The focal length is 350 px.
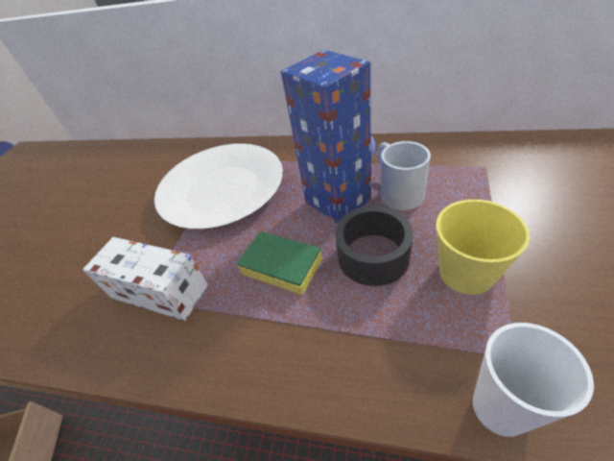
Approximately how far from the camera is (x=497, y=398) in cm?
26.0

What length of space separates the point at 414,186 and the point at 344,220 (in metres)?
0.117

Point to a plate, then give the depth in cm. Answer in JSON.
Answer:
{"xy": [218, 185], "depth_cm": 61.2}

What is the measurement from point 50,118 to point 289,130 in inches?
81.44

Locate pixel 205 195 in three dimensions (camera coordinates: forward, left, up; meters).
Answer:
(0.599, 0.175, 0.061)

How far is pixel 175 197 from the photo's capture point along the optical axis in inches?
23.46

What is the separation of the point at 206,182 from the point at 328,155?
28.3 cm

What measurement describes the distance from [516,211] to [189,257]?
0.447 metres

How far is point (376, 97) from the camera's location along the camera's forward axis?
76.0 centimetres

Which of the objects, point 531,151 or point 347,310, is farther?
point 531,151

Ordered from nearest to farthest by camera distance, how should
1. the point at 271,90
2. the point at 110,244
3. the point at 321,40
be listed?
the point at 110,244 → the point at 321,40 → the point at 271,90

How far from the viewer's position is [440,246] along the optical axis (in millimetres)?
380

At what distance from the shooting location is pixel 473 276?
0.370m

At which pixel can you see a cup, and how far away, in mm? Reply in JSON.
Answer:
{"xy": [531, 378], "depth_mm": 306}

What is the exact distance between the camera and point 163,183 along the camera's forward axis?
609 millimetres

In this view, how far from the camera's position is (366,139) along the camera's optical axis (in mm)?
454

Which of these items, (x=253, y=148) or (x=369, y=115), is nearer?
(x=369, y=115)

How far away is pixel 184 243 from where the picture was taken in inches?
20.92

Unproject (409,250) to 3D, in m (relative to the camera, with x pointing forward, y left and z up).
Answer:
(0.412, -0.122, -0.023)
